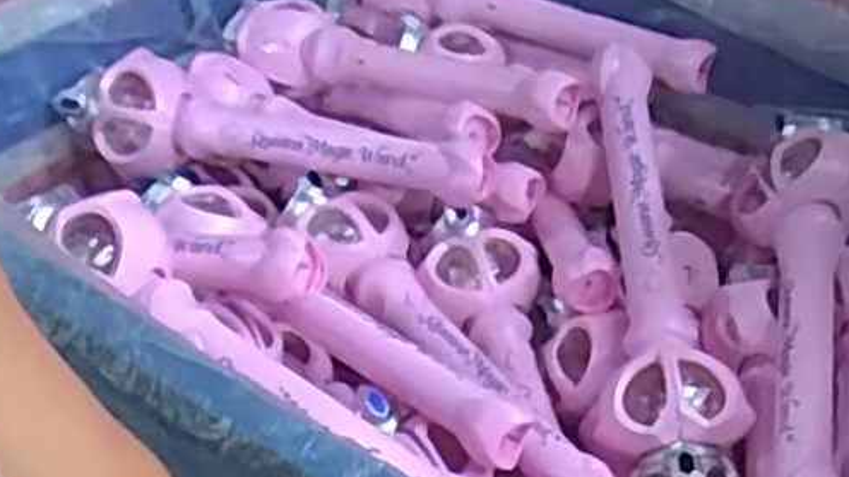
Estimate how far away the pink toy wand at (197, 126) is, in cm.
85.0
